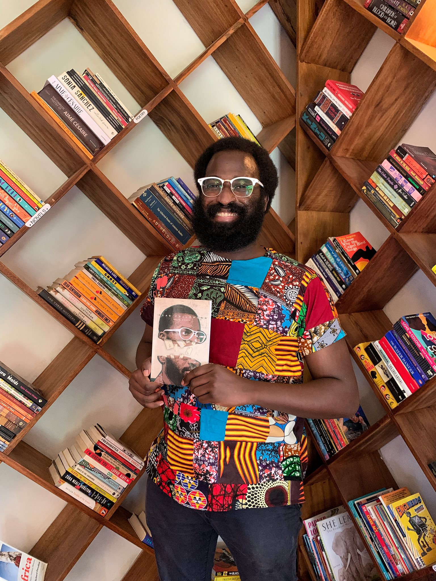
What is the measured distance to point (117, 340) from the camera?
2018 millimetres

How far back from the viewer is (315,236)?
2008mm

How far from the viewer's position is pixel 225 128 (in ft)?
6.30

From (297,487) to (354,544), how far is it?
90cm

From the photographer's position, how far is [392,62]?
62.7 inches

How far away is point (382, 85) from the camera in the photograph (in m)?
1.65

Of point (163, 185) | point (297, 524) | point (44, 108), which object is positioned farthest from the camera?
point (163, 185)

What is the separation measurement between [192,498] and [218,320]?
1.67 ft

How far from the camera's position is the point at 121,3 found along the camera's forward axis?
1911mm

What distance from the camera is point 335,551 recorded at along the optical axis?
175 centimetres

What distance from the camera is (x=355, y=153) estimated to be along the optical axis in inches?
73.5

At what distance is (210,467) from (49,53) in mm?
1792

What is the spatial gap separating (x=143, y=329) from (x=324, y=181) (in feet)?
3.76

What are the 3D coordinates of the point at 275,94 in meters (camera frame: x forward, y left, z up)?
(2.05, -0.29, 0.99)

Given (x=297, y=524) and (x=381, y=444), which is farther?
(x=381, y=444)

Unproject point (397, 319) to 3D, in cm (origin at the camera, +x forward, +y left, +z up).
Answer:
(185, -82, -13)

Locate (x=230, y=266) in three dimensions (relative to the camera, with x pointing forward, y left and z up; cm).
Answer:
(133, -4, 8)

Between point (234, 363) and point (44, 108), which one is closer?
point (234, 363)

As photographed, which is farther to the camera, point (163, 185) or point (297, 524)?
point (163, 185)

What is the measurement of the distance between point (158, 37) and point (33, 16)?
663 millimetres

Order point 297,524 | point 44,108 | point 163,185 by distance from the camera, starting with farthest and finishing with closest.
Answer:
point 163,185, point 44,108, point 297,524

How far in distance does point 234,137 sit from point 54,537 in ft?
6.23

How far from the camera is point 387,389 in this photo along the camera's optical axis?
154 centimetres
